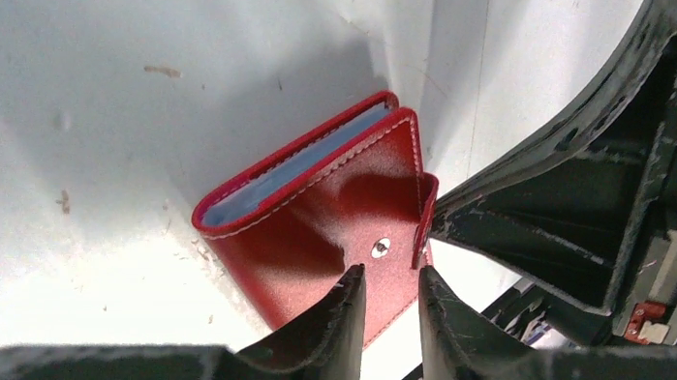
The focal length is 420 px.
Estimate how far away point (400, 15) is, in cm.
13.3
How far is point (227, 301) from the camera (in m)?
0.143
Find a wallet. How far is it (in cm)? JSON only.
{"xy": [323, 211], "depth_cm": 13.5}
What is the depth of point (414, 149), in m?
0.149
